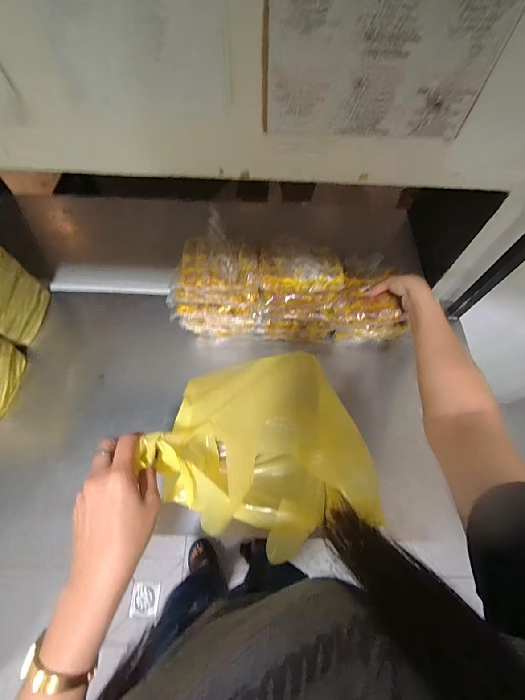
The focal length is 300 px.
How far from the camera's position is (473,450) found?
28.9cm

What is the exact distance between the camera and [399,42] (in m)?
0.340

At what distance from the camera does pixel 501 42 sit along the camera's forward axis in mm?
336

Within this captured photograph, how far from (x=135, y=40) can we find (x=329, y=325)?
48.0 cm

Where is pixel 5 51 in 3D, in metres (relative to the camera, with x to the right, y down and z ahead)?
(-0.308, -0.357, 0.355)

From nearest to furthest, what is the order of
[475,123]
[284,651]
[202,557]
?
[284,651]
[475,123]
[202,557]

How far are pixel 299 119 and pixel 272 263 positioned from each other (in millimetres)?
203

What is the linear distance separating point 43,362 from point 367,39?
73.7 centimetres

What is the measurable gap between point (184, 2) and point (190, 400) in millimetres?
451

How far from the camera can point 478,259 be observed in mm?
597

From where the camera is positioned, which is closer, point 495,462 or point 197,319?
point 495,462

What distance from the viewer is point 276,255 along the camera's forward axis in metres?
0.528

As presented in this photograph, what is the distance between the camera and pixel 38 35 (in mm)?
343

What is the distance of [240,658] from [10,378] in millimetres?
615

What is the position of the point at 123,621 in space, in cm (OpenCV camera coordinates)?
(-47.3, 92.2, 100.6)

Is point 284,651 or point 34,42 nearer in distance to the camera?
point 284,651

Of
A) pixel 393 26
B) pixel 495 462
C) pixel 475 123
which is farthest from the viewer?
pixel 475 123

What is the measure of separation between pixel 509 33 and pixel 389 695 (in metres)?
0.602

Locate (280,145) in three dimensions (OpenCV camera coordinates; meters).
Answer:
(0.027, -0.300, 0.434)

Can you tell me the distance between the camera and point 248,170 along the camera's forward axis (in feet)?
1.558

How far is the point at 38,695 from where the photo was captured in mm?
208

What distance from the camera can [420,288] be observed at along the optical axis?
0.462 metres

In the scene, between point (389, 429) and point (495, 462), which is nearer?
point (495, 462)
